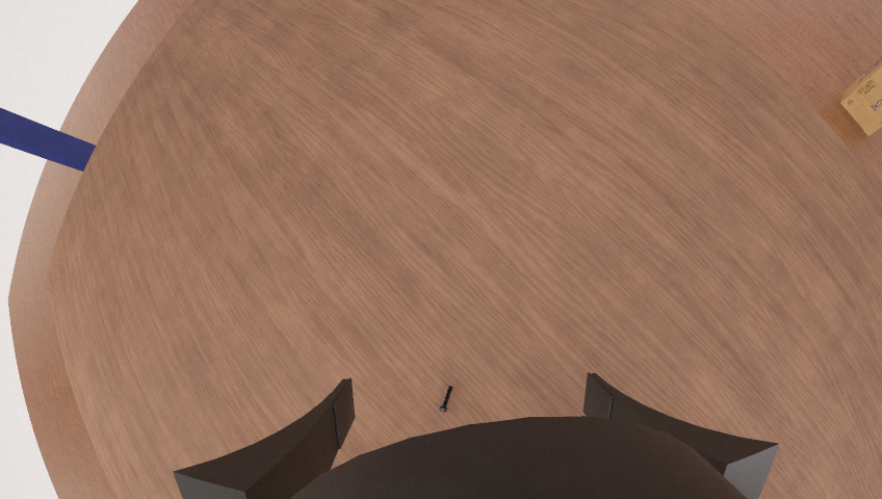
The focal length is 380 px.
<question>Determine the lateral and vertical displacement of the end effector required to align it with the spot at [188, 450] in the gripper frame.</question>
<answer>left 11.7 inches and down 7.1 inches</answer>
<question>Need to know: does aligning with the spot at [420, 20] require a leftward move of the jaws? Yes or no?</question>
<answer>yes</answer>
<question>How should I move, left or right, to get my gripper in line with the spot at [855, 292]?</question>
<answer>right</answer>
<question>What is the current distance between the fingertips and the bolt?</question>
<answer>5.0 inches</answer>
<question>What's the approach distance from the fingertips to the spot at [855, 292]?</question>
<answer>1.6 inches</answer>
